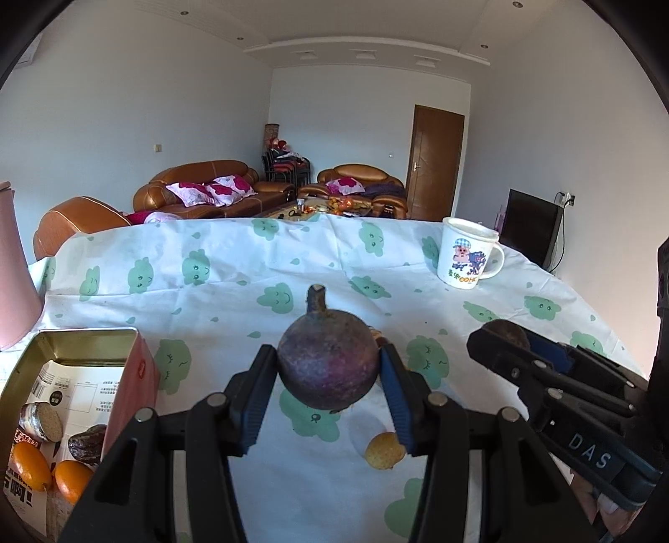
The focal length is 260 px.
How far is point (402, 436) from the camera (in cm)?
7.2
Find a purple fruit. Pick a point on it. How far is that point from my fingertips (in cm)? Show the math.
Where the fingertips would meet: at (326, 352), depth ≈ 13.1 cm
Purple fruit: at (328, 351), depth ≈ 9.8 cm
Forward = object depth - fingertip depth = 9.8 - 13.1 = -3.3 cm
Right of the fingertips ≈ 0.1 cm
Down from the fingertips ≈ -0.9 cm
Straight-line distance = sqrt(forward^2 + right^2 + down^2) = sqrt((-3.3)^2 + 0.1^2 + (-0.9)^2) = 3.4 cm
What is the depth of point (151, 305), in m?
0.263
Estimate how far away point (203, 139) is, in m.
2.669
